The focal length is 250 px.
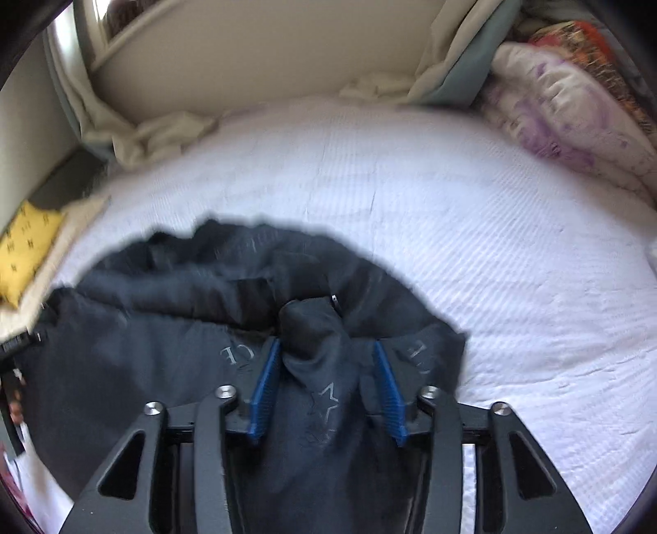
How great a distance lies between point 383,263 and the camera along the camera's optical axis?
0.199m

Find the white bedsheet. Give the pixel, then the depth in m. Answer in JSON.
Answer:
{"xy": [513, 255], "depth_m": 0.177}

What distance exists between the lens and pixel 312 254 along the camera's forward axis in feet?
0.607

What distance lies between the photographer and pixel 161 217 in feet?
1.154

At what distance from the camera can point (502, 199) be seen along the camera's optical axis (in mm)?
220

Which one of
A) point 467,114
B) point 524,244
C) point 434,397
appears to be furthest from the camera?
point 467,114

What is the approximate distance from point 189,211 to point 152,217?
95mm

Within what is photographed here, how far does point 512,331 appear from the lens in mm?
142

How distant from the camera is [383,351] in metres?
0.103

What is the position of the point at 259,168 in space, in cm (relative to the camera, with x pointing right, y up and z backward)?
(-10.3, 17.9, -36.6)

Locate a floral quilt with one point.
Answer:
[575,110]

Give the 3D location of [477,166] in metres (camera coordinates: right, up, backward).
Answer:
(0.201, 0.150, -0.265)

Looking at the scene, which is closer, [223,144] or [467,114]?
[467,114]

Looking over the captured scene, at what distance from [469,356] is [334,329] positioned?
0.094 m

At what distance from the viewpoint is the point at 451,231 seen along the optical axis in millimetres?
205

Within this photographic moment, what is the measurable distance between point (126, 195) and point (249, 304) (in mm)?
628

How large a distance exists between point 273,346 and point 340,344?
0.035 metres

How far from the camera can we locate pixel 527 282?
6.26 inches

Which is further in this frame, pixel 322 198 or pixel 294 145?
pixel 294 145
